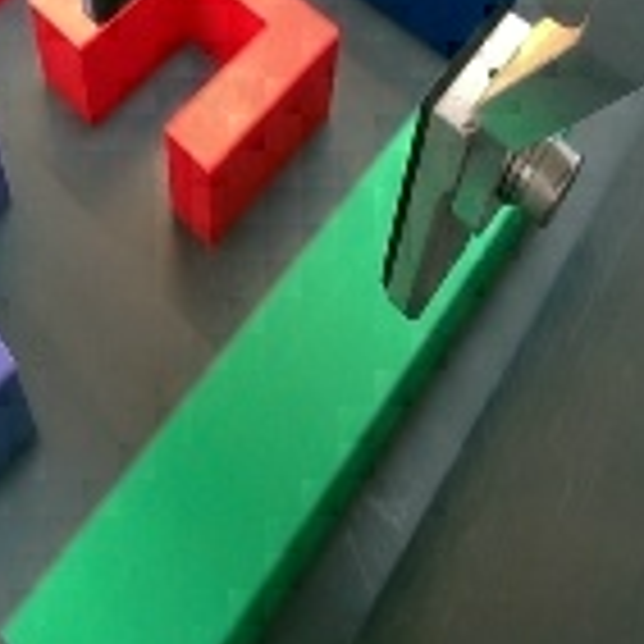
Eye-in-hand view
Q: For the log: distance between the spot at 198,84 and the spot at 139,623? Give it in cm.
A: 17 cm
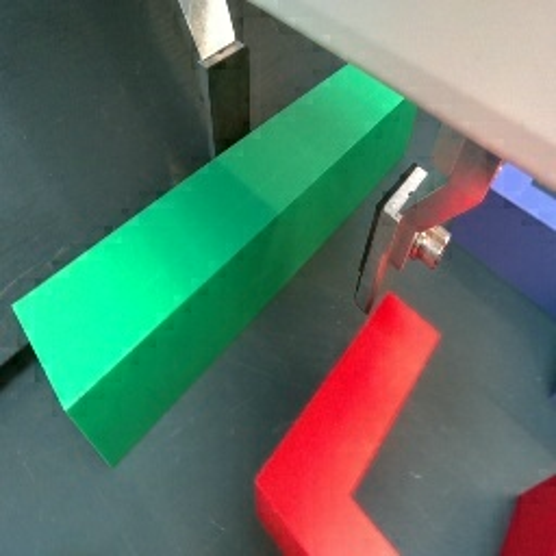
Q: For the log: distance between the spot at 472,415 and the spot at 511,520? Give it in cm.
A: 3 cm
